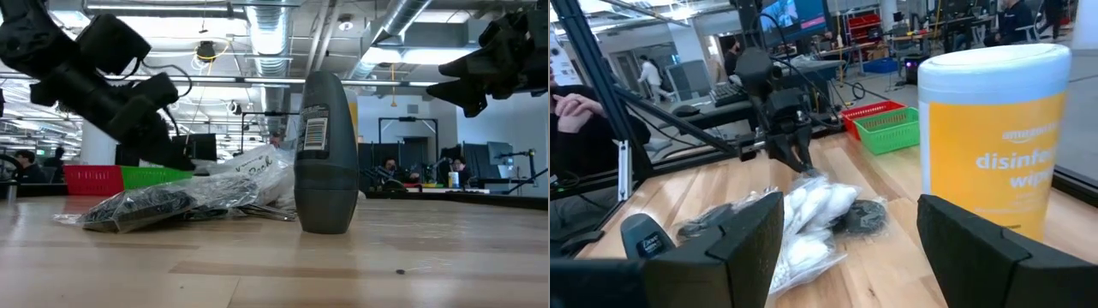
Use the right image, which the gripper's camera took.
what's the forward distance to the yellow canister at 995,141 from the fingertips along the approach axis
Approx. 9.8 cm
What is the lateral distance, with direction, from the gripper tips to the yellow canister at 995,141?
11.5 cm right
